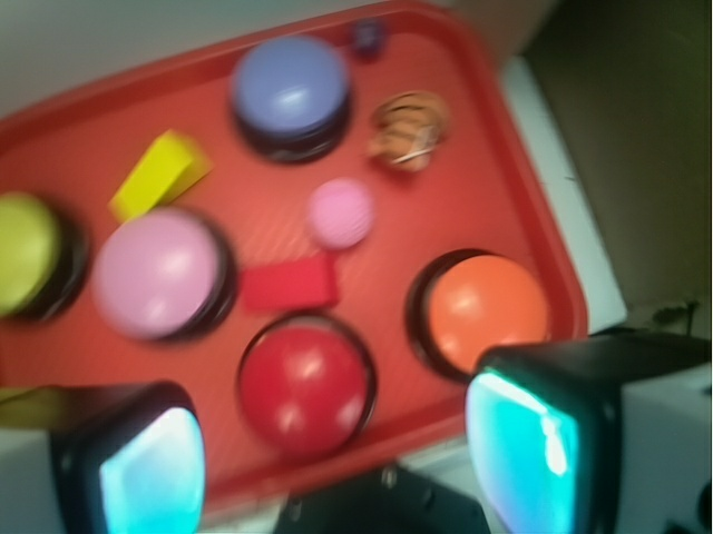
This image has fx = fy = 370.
the spot at pixel (409, 141) depth value ... 9.8 in
